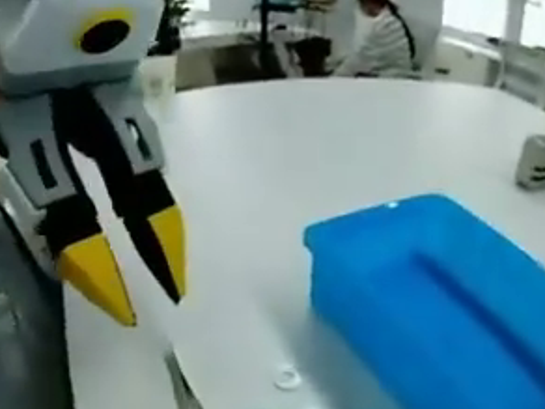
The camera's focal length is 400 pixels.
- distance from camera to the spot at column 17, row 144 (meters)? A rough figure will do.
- 0.16 m
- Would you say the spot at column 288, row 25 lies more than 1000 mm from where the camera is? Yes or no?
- yes
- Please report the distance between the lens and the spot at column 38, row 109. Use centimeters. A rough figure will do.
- 17 cm
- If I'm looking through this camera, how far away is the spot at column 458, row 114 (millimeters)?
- 677 mm
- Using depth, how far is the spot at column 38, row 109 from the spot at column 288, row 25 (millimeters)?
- 2259 mm
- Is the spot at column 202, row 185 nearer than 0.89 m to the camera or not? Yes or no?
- yes
